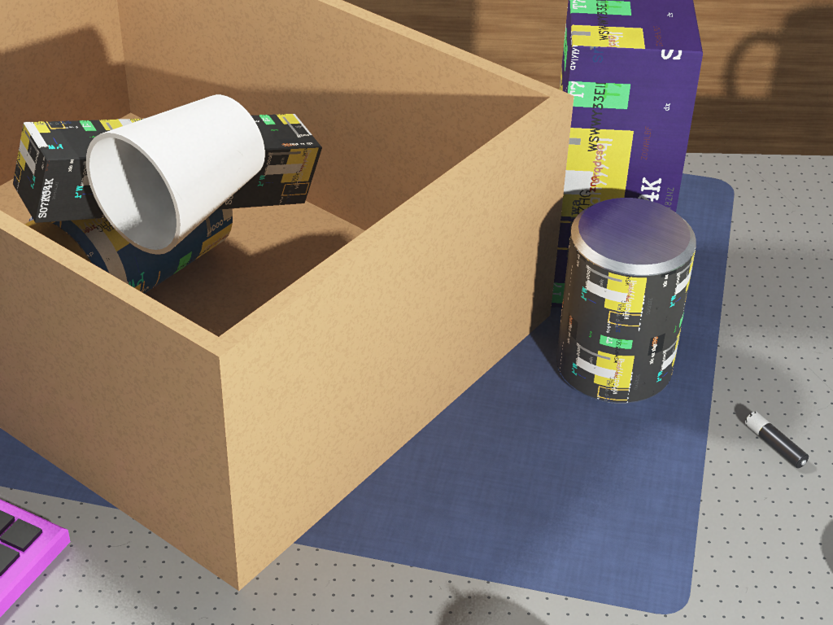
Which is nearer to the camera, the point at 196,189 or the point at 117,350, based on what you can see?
the point at 117,350

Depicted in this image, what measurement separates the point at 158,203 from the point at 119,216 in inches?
0.99

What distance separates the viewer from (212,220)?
3.173 ft

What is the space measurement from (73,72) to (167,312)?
434 millimetres

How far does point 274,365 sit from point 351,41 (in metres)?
0.302

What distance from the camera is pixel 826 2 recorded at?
1364 millimetres

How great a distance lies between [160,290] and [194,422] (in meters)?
0.267

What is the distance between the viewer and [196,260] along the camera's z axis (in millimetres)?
1008

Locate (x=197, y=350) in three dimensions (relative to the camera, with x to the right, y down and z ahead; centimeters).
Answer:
(-10.4, 1.8, 69.4)

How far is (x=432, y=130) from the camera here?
0.944m

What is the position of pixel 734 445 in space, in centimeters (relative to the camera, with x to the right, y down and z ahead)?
(19.2, 8.0, 88.8)

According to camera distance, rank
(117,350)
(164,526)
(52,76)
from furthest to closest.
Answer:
(52,76) → (164,526) → (117,350)

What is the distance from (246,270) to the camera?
1.001 m

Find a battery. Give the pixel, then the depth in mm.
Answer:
(777, 439), 879 mm

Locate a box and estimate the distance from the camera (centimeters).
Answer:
(625, 105), 87.9 centimeters

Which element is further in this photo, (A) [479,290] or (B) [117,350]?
(A) [479,290]

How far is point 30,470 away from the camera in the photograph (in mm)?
858

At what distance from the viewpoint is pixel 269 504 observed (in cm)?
78.1

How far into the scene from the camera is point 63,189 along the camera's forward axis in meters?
0.862
